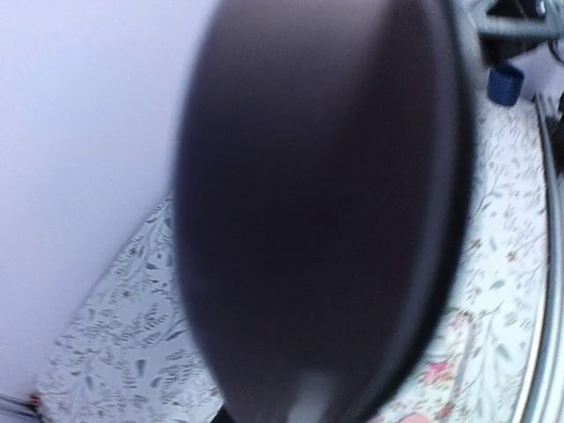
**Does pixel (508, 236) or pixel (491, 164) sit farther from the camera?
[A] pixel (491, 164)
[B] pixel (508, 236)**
A

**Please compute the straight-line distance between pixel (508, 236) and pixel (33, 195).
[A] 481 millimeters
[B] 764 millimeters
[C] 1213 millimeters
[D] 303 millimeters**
B

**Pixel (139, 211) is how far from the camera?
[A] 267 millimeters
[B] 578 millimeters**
B

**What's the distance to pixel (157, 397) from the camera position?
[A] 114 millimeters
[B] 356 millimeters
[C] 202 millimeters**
B

